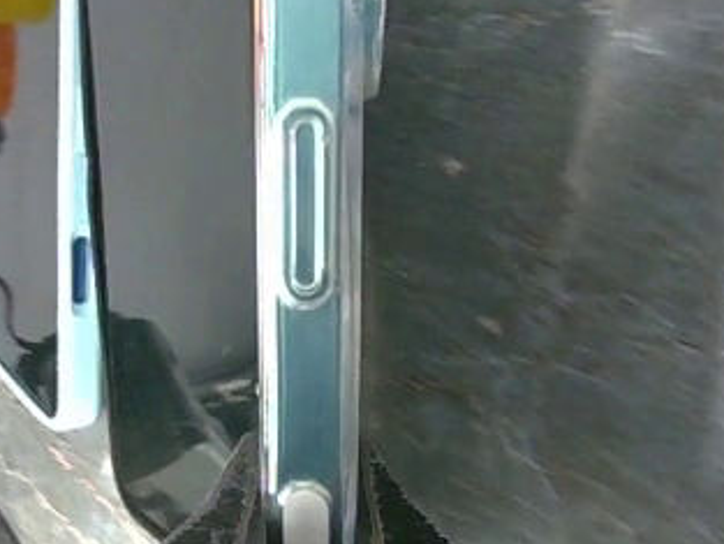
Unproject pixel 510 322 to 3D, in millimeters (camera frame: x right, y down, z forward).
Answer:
(23, 8, 142)

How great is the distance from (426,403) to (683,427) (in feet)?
0.160

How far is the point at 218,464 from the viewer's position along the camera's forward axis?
0.625 feet

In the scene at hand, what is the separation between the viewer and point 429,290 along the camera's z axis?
6.08 inches

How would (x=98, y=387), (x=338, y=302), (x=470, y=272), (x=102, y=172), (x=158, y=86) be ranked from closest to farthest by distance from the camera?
(x=338, y=302) < (x=470, y=272) < (x=158, y=86) < (x=102, y=172) < (x=98, y=387)

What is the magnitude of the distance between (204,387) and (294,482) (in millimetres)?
99

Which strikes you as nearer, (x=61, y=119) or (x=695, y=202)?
(x=695, y=202)

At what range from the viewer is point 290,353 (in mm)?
94

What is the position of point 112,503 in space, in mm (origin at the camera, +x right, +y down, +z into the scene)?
(-75, 70, 266)

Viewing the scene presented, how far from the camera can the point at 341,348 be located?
94 millimetres

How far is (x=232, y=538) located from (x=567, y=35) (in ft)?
0.265

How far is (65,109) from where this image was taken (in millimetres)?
225

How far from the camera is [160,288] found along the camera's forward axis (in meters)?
0.200

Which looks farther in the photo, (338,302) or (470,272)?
(470,272)

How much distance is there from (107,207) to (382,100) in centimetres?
8.6

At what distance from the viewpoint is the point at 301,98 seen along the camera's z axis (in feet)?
0.295

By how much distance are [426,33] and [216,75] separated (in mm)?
45

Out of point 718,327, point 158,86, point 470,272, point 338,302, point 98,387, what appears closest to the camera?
point 338,302

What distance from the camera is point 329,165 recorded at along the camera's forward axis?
0.091 meters

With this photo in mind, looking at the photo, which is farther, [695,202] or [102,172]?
[102,172]

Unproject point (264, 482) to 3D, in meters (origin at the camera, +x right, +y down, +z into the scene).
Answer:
(-0.011, 0.023, 0.096)

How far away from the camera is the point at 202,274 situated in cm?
18.6

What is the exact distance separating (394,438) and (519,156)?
59 mm
